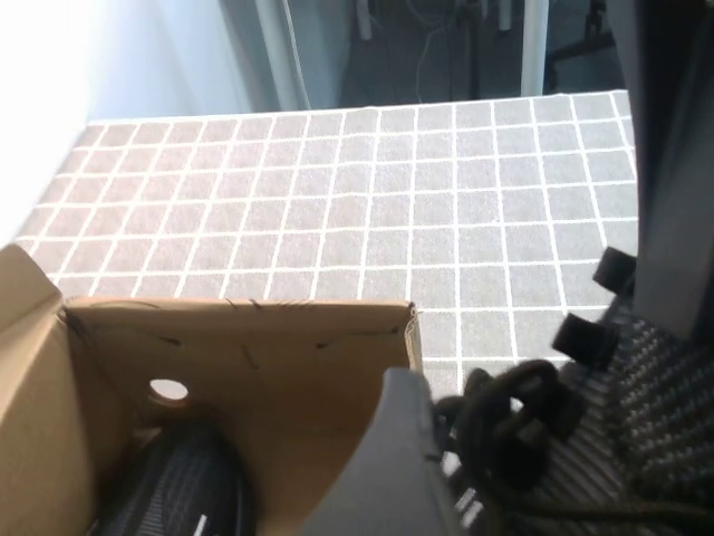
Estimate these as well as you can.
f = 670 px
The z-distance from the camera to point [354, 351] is 37.3 centimetres.
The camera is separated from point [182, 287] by 57.1 centimetres.
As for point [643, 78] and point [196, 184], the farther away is point [196, 184].
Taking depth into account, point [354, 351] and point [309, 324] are 3.2 centimetres apart.
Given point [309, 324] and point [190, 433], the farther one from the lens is point [190, 433].
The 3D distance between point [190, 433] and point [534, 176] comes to 37.4 centimetres.
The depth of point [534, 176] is 60.5 centimetres.
